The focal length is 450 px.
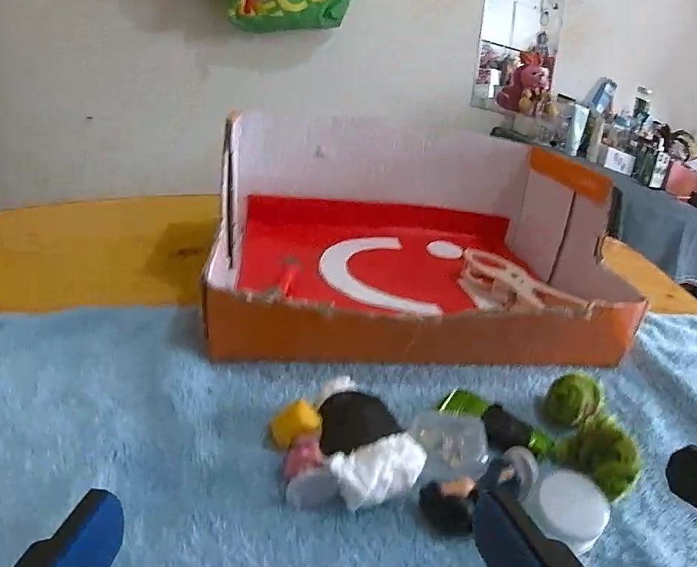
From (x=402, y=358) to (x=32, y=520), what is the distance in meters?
0.205

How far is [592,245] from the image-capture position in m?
0.330

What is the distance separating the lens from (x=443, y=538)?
0.156m

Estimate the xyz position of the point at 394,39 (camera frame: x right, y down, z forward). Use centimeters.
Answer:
(16.1, -78.0, 127.4)

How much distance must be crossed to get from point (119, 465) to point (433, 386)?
16.8 cm

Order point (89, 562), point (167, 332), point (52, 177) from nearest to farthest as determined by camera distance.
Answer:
point (89, 562) < point (167, 332) < point (52, 177)

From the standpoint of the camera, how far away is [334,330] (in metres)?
0.223

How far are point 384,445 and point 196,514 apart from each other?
8.1cm

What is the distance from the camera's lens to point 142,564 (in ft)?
0.416

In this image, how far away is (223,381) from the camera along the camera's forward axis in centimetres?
22.3

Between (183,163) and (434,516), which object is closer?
(434,516)

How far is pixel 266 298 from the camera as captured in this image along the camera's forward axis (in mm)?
211

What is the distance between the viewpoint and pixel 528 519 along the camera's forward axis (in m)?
0.085

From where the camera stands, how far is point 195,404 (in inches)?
8.04

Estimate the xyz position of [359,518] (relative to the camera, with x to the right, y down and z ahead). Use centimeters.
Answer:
(0.6, 9.2, 16.1)

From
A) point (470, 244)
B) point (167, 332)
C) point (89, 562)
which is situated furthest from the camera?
point (470, 244)

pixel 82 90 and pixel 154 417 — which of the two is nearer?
pixel 154 417

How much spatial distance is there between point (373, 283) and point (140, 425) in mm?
201

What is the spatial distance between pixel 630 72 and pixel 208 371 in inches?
74.74

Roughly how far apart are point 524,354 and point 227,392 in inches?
6.98

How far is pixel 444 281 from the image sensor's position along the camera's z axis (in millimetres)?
359

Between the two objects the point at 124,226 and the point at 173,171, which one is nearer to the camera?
the point at 124,226

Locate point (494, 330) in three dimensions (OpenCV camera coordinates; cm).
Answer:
(8.0, 2.3, 23.5)
